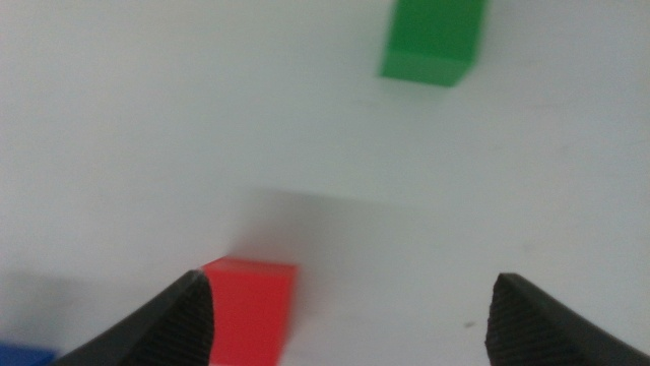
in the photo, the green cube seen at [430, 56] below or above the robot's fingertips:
above
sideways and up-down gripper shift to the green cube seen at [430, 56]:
1.9 inches to the right and 1.9 inches up
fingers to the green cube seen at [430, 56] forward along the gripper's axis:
6.1 inches
